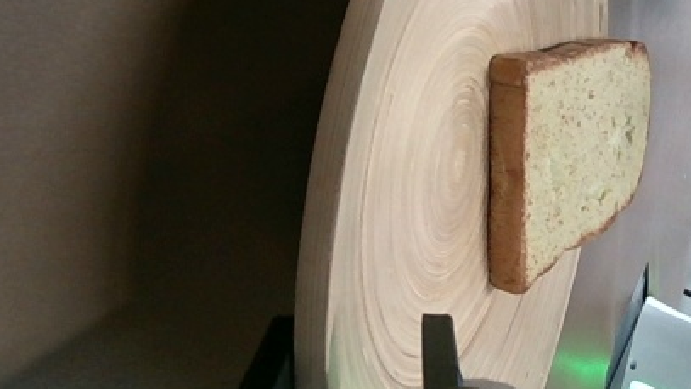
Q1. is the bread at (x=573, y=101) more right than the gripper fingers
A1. yep

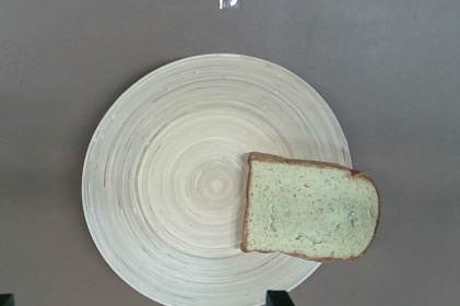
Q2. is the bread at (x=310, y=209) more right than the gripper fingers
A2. yep

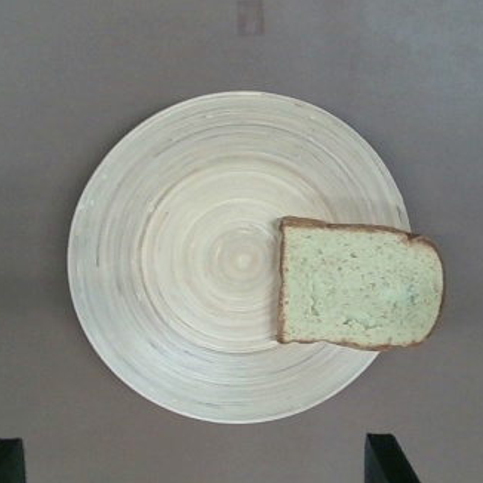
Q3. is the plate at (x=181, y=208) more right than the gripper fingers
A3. nope

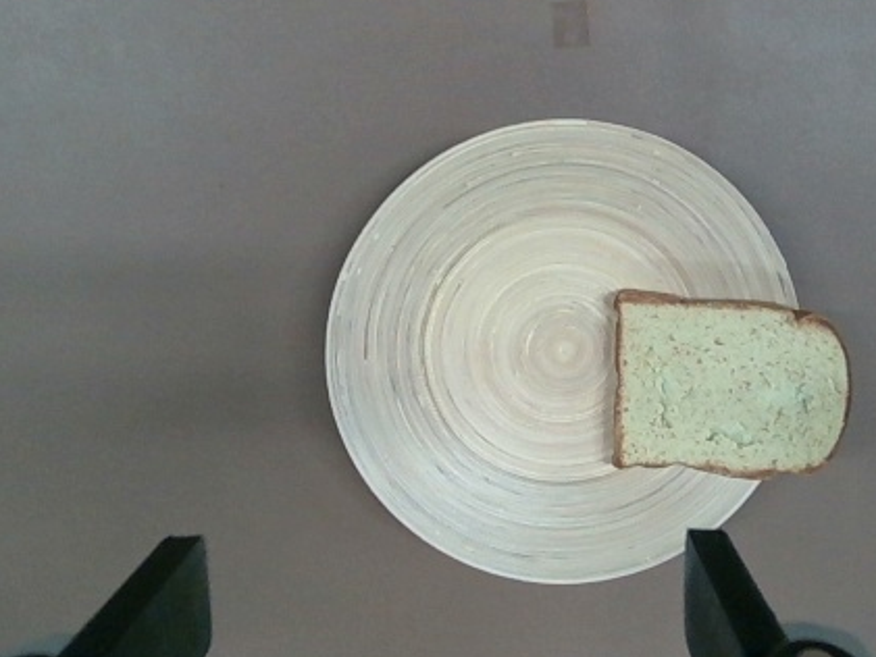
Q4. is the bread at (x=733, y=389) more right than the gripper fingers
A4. yep

